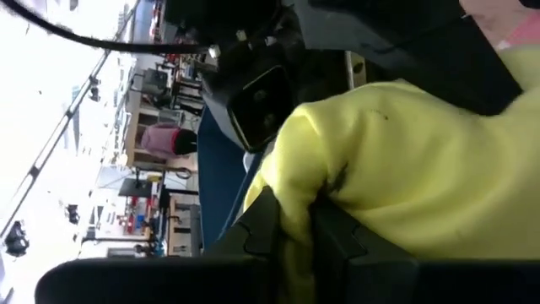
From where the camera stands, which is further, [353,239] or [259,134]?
[259,134]

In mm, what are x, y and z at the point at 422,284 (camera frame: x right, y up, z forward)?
(20, -17, 36)

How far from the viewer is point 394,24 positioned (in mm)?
103

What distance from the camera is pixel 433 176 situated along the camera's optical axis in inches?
3.39

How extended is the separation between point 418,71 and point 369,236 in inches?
2.48

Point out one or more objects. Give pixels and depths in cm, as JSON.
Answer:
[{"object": "yellow fabric", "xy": [396, 169], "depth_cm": 8.9}]

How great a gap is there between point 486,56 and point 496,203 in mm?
49

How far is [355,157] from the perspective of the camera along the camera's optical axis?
85 millimetres

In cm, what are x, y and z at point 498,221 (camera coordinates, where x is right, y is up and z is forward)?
(6.5, -1.9, 7.7)

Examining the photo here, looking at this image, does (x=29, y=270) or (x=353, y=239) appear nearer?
(x=353, y=239)

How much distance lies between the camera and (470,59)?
9.0 centimetres

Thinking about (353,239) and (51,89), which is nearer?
(353,239)

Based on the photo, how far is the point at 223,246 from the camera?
0.061 meters

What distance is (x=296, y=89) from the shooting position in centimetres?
18.5

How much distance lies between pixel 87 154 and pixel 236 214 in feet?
17.271

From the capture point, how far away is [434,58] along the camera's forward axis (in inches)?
3.64

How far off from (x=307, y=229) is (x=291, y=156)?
0.024 meters

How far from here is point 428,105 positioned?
91 millimetres
